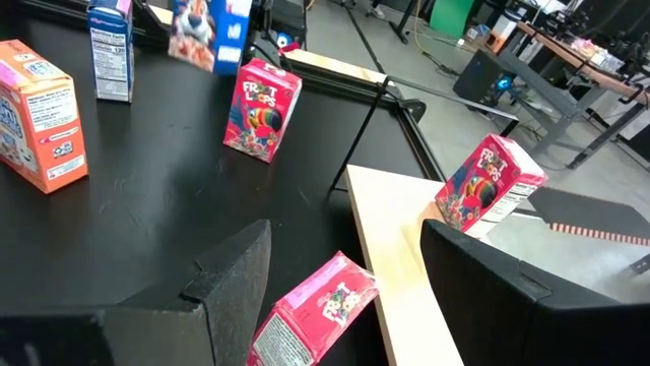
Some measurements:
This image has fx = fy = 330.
Input: closest to cam between the red cereal box at x=312, y=315 and the pink box at x=267, y=86?
Output: the red cereal box
Input: Set the gripper width for the pink box at x=267, y=86: how wide is it? [cm]
Output: 7.7 cm
Input: Estimate how far the pink box at x=267, y=86 lies from the red cereal box at x=312, y=315 in the physical scene. [cm]
Output: 29.2 cm
Input: Give me the longest visible dimension of the pink box at x=267, y=86. [cm]
Output: 12.3 cm
